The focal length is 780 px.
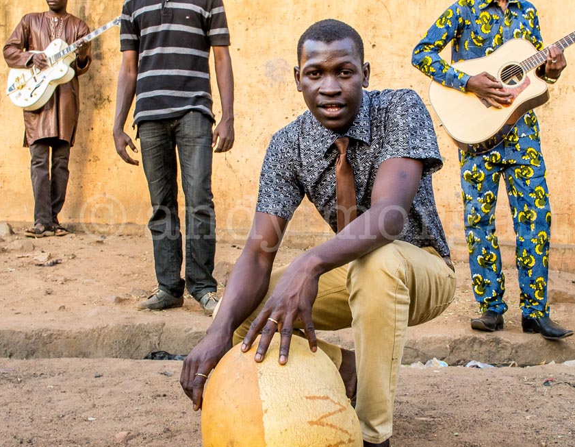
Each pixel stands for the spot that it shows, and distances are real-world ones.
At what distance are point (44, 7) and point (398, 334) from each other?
6.56 meters

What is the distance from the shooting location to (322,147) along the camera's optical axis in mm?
2619

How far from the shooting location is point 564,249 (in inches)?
237

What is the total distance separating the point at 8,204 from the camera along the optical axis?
25.8ft

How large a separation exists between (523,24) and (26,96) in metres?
4.73

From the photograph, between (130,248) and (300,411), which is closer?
(300,411)

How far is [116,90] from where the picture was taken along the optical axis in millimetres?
7578

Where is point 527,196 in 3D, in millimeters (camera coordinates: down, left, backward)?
(-149, -1326, -4274)

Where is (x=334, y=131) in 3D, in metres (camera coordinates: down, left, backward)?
(-0.31, -0.16, -2.60)

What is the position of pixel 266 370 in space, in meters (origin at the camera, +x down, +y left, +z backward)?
(0.38, 0.05, -2.04)

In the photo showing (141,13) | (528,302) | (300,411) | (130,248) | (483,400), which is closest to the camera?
(300,411)

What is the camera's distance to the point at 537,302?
14.0 feet

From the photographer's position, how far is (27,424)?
296cm

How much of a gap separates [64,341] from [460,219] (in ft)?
11.0

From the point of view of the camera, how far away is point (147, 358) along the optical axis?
4.44 meters

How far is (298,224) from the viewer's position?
674 cm

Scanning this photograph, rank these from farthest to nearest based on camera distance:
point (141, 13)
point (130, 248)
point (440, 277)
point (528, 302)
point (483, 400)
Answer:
point (130, 248) > point (141, 13) > point (528, 302) > point (483, 400) > point (440, 277)

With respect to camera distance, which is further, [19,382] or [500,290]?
[500,290]

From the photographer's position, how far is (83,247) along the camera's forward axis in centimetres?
665

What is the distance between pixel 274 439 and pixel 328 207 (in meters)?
0.98

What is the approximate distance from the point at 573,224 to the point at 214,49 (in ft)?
10.3

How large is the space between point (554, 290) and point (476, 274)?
118 cm

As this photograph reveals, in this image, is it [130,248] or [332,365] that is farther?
[130,248]
